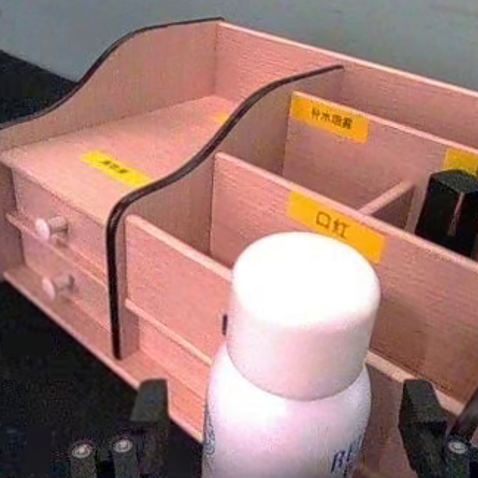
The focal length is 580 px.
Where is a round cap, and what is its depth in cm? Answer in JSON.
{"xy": [306, 291], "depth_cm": 12.9}
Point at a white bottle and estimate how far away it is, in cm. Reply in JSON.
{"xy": [289, 383], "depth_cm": 13.2}
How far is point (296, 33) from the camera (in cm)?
48.9
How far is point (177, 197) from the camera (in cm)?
28.3
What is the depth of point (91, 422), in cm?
27.4
